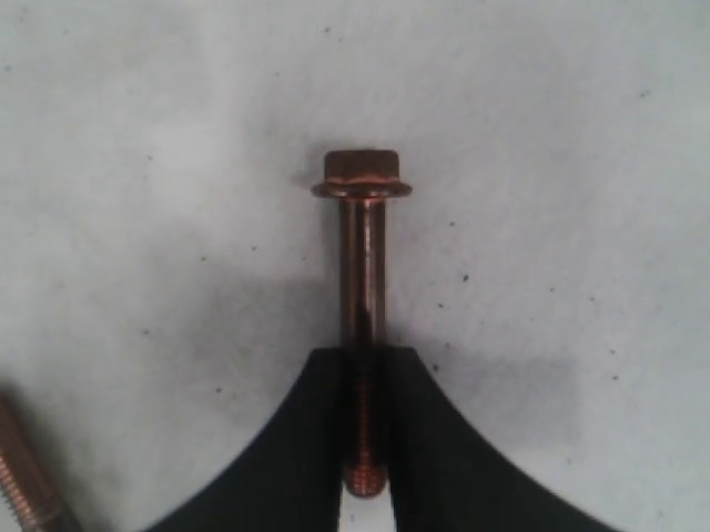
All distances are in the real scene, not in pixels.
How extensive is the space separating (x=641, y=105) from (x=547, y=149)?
2.3 centimetres

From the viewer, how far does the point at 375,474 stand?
0.358ft

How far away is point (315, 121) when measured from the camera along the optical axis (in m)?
0.122

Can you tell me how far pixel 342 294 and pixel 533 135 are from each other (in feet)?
0.186

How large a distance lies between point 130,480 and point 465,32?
0.127 meters

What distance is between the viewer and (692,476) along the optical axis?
0.443ft

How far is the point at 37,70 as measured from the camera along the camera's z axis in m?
0.118

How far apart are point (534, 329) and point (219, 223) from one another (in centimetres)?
7.7

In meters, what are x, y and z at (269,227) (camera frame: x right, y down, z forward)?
(-0.020, -0.003, 0.124)

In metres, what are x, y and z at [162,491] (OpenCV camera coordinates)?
(-0.045, 0.058, 0.128)

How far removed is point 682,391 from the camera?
5.22 inches

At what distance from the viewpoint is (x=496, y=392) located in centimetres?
13.0

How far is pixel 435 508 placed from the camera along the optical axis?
0.063 metres

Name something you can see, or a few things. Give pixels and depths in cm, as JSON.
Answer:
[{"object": "copper-coloured bolt", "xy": [363, 255], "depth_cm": 11.0}]

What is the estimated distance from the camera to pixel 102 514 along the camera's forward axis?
0.418 feet
